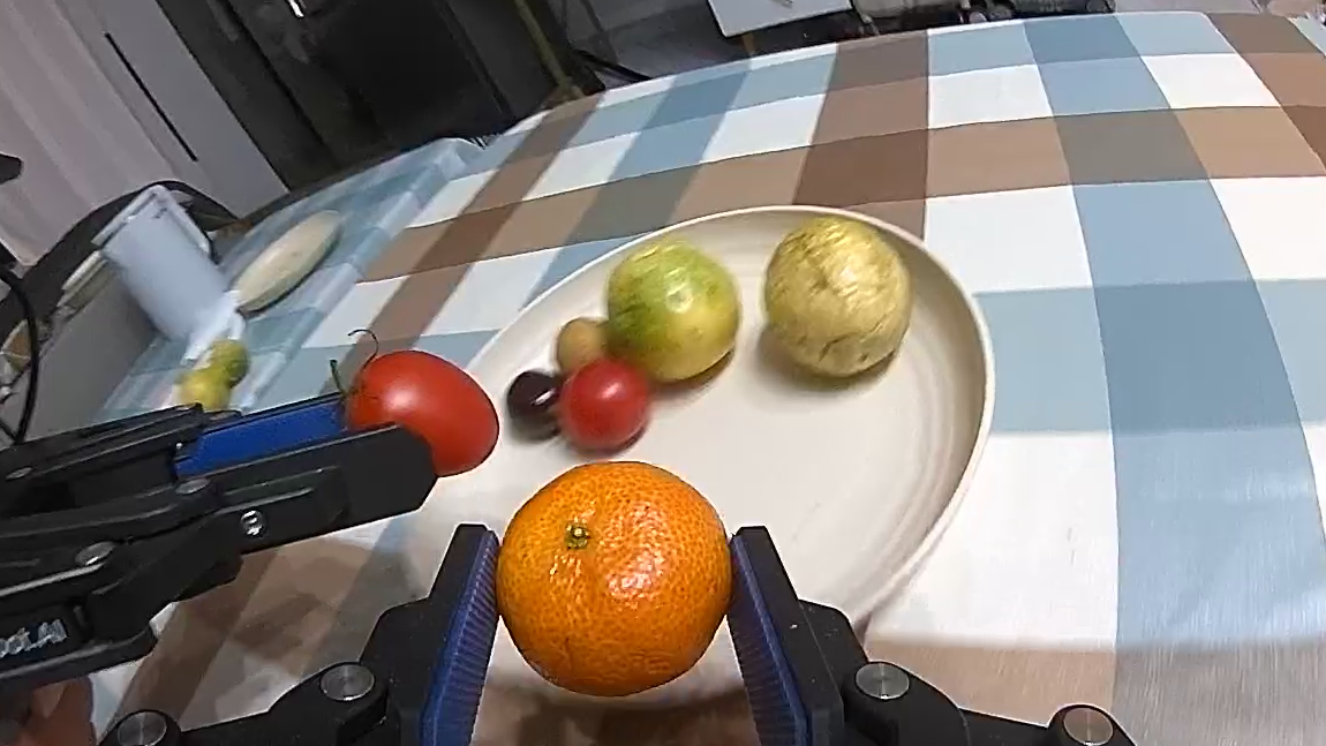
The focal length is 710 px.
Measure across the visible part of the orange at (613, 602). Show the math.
True size ~ 3.8 cm
Edges: (613, 462), (613, 695)
Size in pixels = 695 - 462 = 233 px
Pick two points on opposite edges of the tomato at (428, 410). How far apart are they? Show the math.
True size ~ 3.5 cm
Edges: (360, 374), (494, 445)
Size in pixels = sqrt((494 - 360)**2 + (445 - 374)**2) = 152 px
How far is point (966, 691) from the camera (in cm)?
14.4
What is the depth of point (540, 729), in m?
0.189
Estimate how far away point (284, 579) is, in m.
0.291
